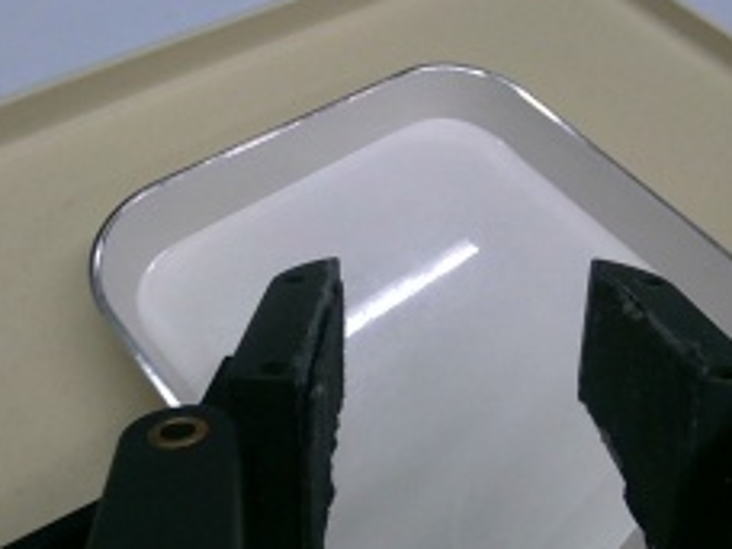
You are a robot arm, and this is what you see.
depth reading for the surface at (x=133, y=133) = 23.1 centimeters
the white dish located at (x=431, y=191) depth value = 23.4 centimeters
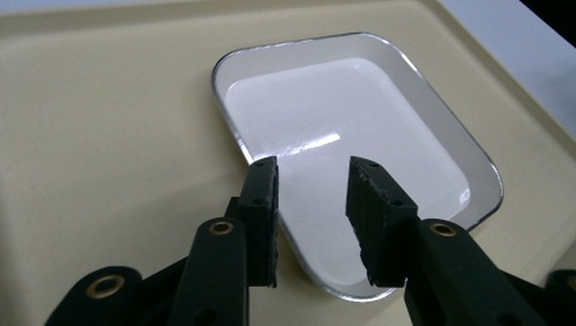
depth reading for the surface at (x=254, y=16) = 23.0 centimeters
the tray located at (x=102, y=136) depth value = 15.3 centimeters
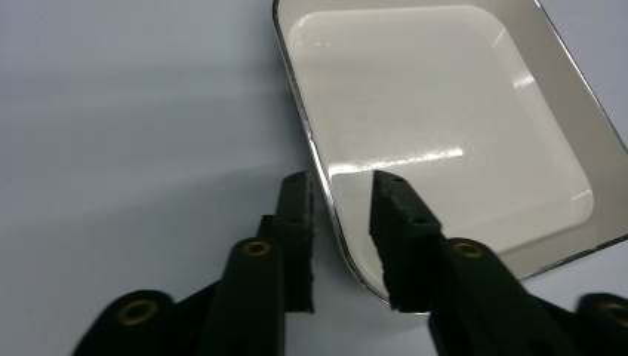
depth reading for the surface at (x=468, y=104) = 17.7 centimeters
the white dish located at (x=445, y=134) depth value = 16.8 centimeters
